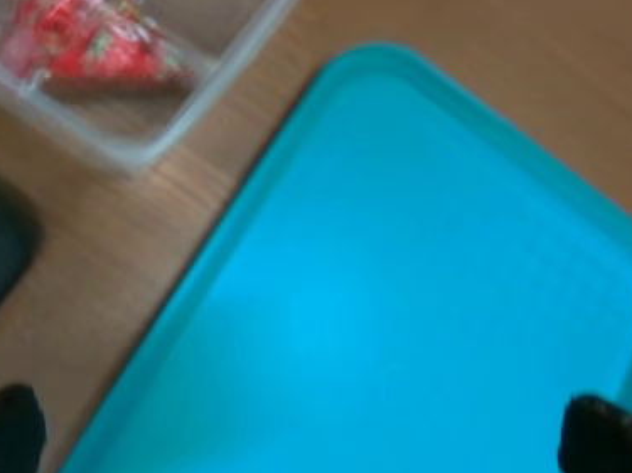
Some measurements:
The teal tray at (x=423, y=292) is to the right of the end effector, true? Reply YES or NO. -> YES.
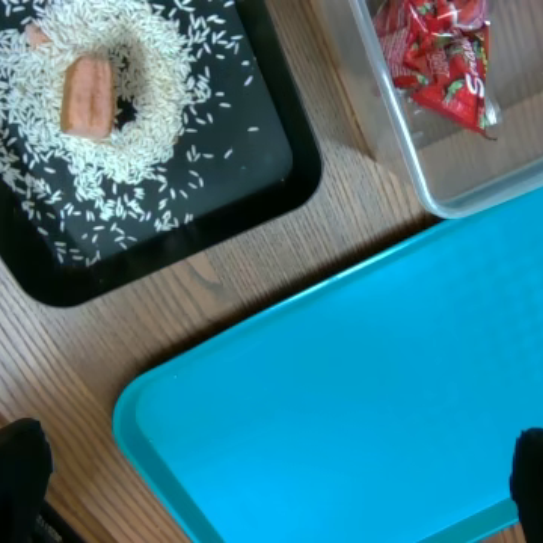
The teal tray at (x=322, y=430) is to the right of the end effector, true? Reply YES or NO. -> YES.
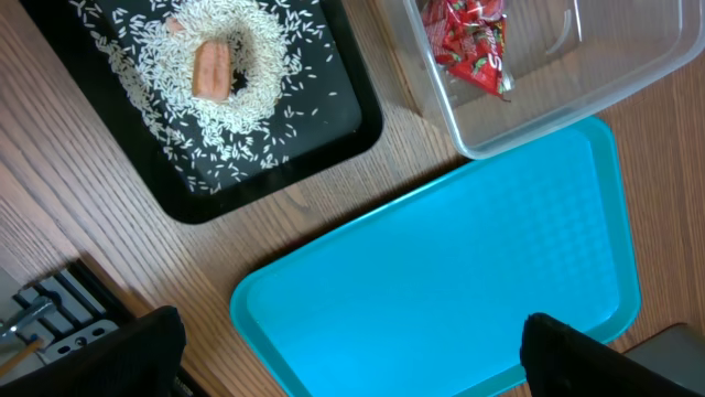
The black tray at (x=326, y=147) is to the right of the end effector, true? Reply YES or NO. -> NO.
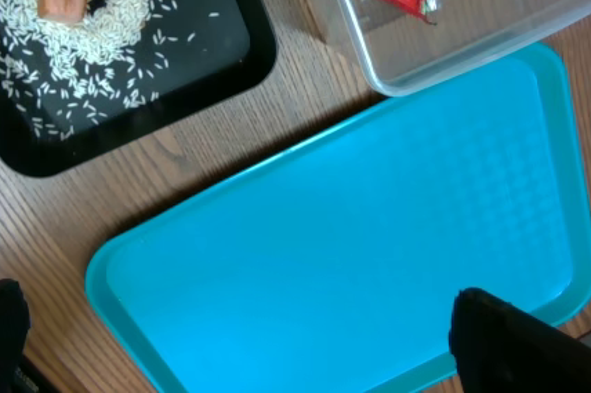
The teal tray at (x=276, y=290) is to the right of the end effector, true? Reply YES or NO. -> YES.
